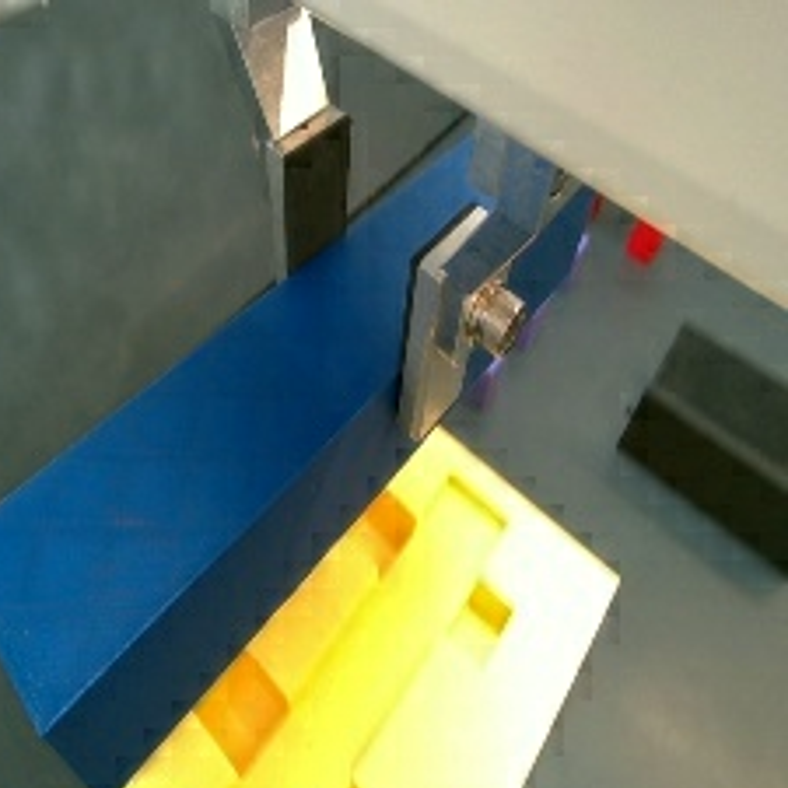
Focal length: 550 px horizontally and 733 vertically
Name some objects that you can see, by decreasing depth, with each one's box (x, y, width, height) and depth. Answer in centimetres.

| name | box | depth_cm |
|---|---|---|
| red block | [627, 221, 38, 45] | 47.9 |
| black block | [620, 326, 168, 245] | 39.5 |

